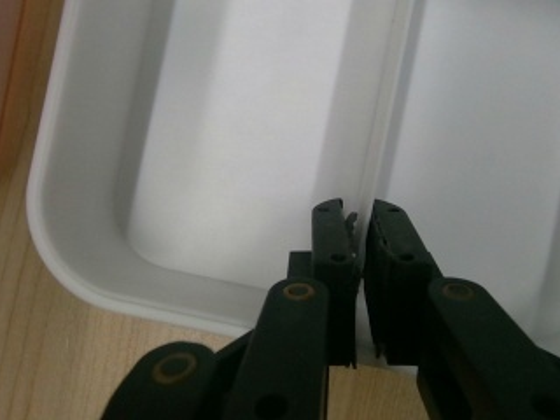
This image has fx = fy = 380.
| camera depth of the tray at column 233, row 132 | 118 mm |
| sensor-to-pixel column 294, row 195 distance | 98 mm |
| point-to-point distance the tray at column 233, row 132–pixel column 468, row 256 | 76 mm |
